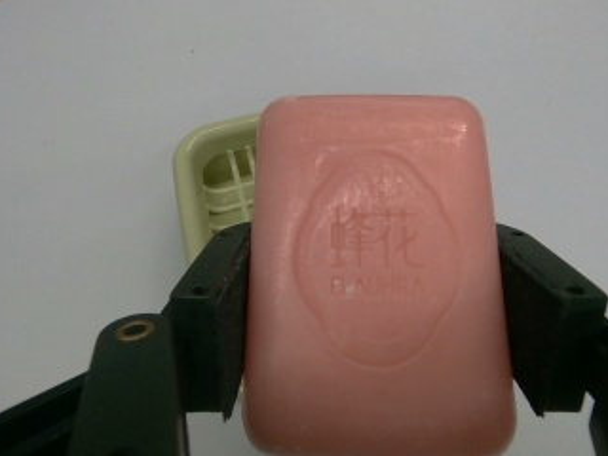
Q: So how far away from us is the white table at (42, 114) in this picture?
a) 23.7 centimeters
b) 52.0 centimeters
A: a
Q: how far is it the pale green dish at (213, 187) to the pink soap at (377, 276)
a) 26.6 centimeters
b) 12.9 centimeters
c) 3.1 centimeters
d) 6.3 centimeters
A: b
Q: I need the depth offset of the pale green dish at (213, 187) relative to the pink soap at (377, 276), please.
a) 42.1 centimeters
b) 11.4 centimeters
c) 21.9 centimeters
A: b
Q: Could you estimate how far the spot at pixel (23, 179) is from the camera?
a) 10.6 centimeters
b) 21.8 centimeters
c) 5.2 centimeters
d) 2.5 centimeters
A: b
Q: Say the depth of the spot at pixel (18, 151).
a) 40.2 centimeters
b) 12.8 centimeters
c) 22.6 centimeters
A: c
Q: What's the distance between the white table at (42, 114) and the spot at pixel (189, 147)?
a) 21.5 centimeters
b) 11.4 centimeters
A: b
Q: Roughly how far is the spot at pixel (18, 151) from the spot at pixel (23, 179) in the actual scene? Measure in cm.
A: 2.0 centimeters
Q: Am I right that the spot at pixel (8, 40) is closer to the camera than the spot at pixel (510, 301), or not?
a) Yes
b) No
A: b
